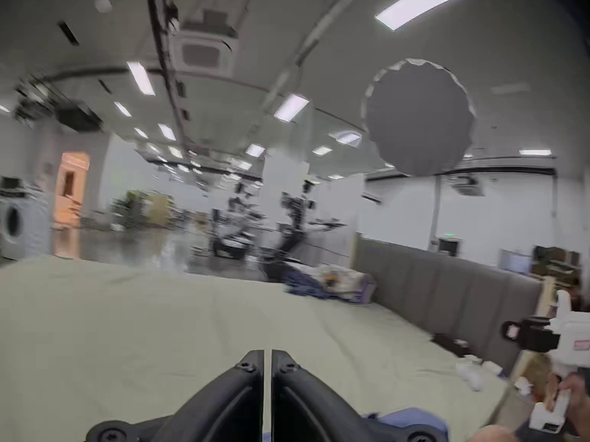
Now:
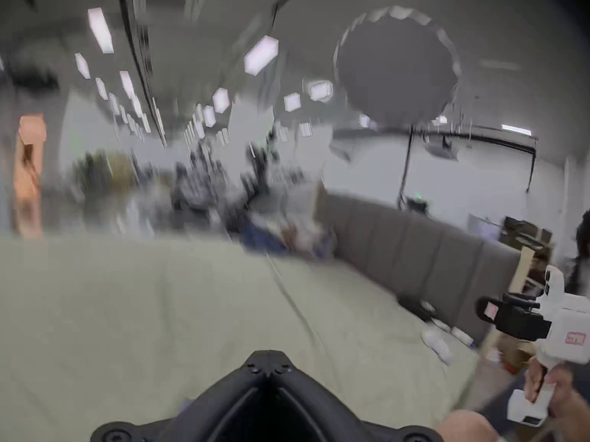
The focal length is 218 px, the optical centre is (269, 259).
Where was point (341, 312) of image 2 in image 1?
[381, 350]
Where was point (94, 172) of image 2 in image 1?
[133, 210]
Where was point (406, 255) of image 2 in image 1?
[439, 296]
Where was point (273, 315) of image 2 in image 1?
[322, 352]
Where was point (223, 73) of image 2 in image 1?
[256, 124]
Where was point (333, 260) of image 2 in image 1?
[371, 304]
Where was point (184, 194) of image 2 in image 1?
[220, 237]
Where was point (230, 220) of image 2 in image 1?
[268, 262]
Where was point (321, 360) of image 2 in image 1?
[366, 389]
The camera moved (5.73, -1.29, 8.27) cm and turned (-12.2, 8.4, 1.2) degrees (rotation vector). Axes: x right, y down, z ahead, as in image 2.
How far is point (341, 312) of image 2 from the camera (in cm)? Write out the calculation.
In image 1: (381, 350)
Lens distortion: too large to triangulate
Depth ~ 64.8 cm
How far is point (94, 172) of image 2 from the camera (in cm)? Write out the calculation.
In image 1: (133, 210)
Lens distortion: too large to triangulate
Depth ~ 471.3 cm
